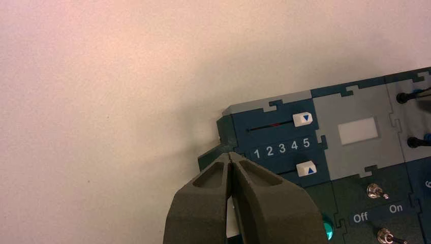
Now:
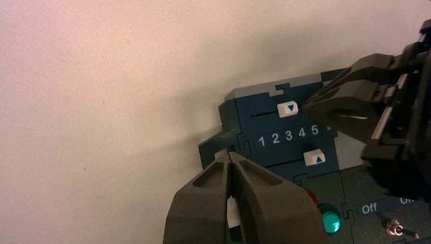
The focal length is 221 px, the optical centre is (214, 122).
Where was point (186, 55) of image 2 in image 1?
[186, 73]
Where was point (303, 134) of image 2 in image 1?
[295, 147]
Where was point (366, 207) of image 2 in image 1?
[357, 216]
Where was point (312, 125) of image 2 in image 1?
[304, 138]
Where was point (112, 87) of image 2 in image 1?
[116, 103]
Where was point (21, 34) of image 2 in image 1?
[33, 55]
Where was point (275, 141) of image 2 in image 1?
[269, 154]
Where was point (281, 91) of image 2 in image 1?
[274, 107]
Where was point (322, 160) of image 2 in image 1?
[314, 171]
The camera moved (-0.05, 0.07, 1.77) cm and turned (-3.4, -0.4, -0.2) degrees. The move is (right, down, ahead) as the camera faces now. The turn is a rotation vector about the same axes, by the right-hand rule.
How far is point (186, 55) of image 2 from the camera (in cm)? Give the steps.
In image 1: (186, 73)
Lens distortion: small
Without the rotation = (186, 73) rotated by (3.4, 0.4, 0.2) degrees = (187, 59)
Shift in y = 59 - 55 = 4 px, too small to triangulate
Depth by eye ≈ 31.4 cm
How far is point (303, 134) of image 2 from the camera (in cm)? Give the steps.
In image 1: (295, 147)
Lens distortion: small
Without the rotation = (295, 147) rotated by (3.4, 0.4, 0.2) degrees = (296, 134)
Shift in x = 296 - 303 = -7 px, too small to triangulate
Depth by eye ≈ 23.8 cm
